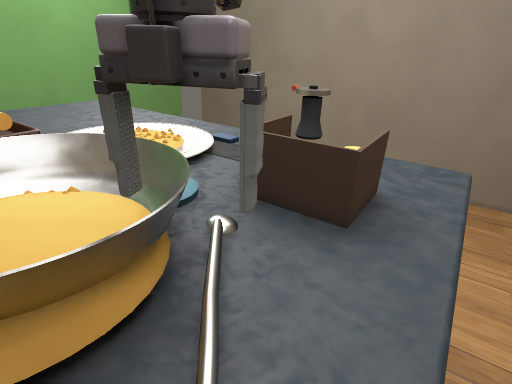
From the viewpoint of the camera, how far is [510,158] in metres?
2.182

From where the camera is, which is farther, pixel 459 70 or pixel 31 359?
pixel 459 70

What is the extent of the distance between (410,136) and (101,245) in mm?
2637

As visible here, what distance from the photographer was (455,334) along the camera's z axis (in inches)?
50.58

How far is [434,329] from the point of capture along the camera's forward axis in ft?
1.200

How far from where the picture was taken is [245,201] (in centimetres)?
27.7

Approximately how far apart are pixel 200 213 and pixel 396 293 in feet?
1.179

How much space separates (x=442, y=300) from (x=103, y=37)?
18.68 inches

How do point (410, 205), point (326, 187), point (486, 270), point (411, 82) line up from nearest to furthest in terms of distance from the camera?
1. point (326, 187)
2. point (410, 205)
3. point (486, 270)
4. point (411, 82)

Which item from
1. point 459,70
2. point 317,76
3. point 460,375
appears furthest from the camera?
point 317,76

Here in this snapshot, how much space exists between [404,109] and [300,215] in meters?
2.249

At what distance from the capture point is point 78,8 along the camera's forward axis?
2204 millimetres

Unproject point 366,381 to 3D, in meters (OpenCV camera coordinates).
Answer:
(0.108, 0.185, 0.306)

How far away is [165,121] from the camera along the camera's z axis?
1312 mm

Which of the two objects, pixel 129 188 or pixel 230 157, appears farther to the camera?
pixel 230 157

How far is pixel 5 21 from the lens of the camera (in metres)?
1.896

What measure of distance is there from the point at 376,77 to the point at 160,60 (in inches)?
103.65

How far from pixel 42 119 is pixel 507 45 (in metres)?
2.658

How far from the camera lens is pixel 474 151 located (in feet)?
7.502

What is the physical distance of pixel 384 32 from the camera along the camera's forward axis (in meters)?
2.359

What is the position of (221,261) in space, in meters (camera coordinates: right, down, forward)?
(-0.052, 0.104, 0.469)

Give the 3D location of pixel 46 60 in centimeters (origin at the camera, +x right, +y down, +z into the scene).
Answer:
(-142.2, -89.3, 212.5)

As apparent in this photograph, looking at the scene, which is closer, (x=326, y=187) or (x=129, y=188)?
(x=129, y=188)
